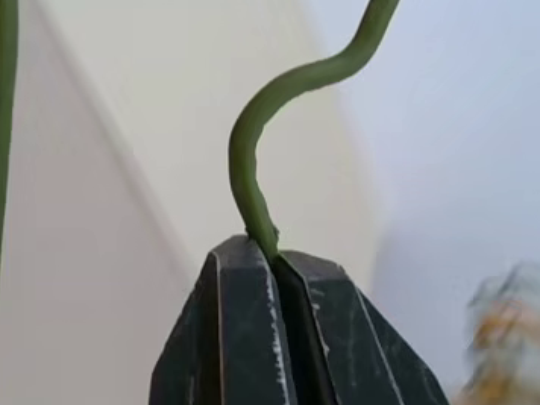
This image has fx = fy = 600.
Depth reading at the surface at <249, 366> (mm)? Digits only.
64

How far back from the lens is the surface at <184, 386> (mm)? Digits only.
64

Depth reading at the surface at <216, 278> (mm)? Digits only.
76

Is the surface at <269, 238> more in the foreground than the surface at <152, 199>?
yes

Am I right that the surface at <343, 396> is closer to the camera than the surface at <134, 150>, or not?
yes

